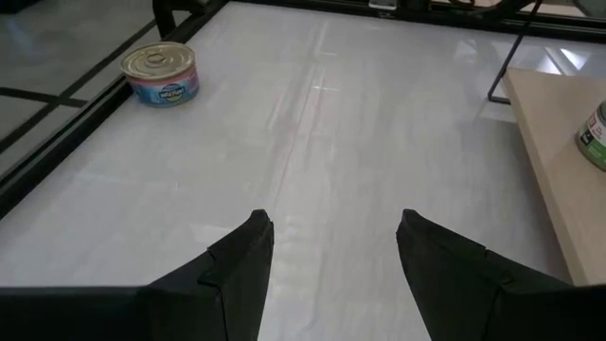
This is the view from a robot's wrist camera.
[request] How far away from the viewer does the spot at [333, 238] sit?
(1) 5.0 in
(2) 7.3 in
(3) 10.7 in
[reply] 3
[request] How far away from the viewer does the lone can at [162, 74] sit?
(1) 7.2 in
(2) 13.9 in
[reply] 2
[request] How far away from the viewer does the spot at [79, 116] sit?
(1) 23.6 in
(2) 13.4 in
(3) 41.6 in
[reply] 2
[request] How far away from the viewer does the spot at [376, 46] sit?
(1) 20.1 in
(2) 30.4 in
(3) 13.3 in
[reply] 1
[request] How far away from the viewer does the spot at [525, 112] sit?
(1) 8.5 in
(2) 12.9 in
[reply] 2
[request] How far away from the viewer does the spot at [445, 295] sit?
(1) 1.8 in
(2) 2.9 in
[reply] 2
